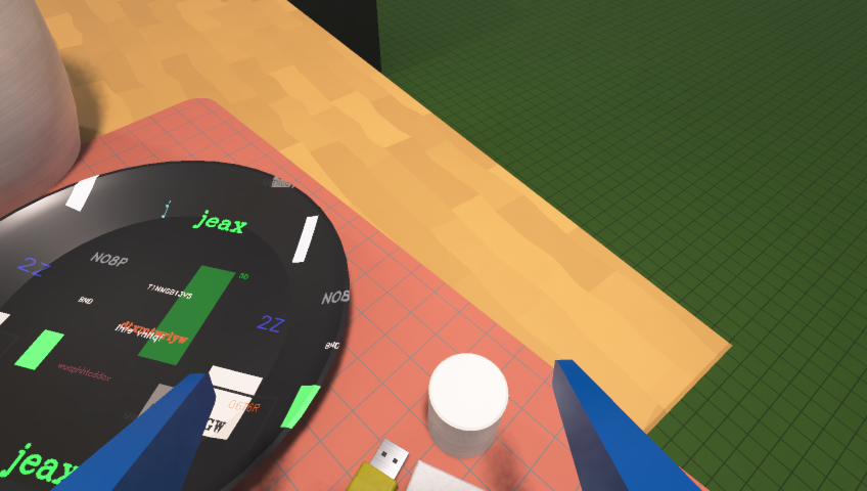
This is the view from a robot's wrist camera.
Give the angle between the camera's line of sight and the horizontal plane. ~50 deg.
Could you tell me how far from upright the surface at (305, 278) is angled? ~63 deg.
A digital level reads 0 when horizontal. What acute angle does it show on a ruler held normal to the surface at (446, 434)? ~0 deg.
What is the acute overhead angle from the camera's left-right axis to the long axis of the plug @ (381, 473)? ~61 deg.
